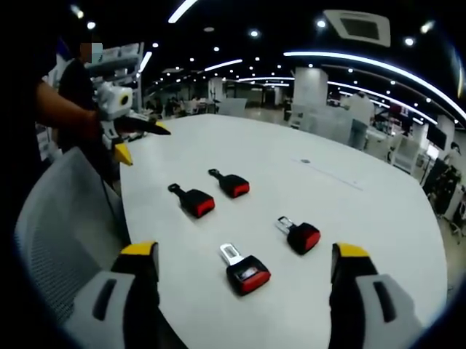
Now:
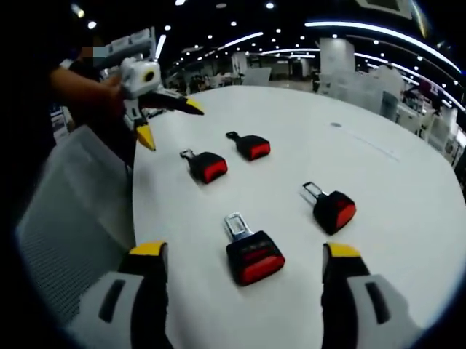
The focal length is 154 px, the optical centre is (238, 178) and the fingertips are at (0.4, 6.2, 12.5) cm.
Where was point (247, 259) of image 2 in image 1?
[244, 276]
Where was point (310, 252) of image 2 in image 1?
[287, 269]
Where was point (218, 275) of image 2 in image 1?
[220, 291]
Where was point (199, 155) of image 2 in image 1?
[188, 192]
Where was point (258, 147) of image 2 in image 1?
[239, 186]
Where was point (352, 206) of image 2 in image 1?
[317, 233]
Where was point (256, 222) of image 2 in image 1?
[244, 249]
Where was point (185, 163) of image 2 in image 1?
[175, 197]
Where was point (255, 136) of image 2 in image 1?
[236, 176]
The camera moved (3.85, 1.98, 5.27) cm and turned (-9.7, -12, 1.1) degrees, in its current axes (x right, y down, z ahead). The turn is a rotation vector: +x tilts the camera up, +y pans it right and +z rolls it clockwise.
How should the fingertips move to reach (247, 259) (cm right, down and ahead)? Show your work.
In image 1: (244, 276)
Lens distortion: large, but it mostly cancels out here
Corrected for the turn = (244, 276) rotated by (9.7, 12, -1.1) degrees = (277, 244)
Shift in x = 277 - 247 = 30 px
Pixels from centre = 277 - 238 = 39 px
Depth = (focal length · move right - pixels from centre · move ahead) / shift = (154 · 3.85 - 39 · 5.27) / 30 = (592.9 - 205.53) / 30 = 387.37 / 30 = 12.9 cm
Right of the camera ≈ 0.8 cm
Down from the camera ≈ 7.7 cm
From the fingertips = (right, down, depth) - fingertips = (0.8, 7.7, 12.9) - (0.4, 6.2, 12.5) = (0.4, 1.5, 0.4) cm
Would closing now pinch that exact spot? maybe
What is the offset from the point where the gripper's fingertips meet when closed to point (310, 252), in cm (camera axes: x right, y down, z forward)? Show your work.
In image 1: (287, 269)
Lens distortion: large, but it mostly cancels out here
Corrected for the turn = (287, 269) rotated by (9.7, 12, -1.1) degrees = (321, 242)
Shift in x = 321 - 310 = 11 px
Pixels from centre = 321 - 238 = 83 px
Depth = (focal length · move right - pixels from centre · move ahead) / shift = (154 · 3.85 - 83 · 5.27) / 11 = (592.9 - 437.41) / 11 = 155.49 / 11 = 14.1 cm
Right of the camera ≈ 7.8 cm
Down from the camera ≈ 8.1 cm
From the fingertips = (right, down, depth) - fingertips = (7.8, 8.1, 14.1) - (0.4, 6.2, 12.5) = (7.4, 1.9, 1.6) cm
Would closing now pinch that exact spot? no
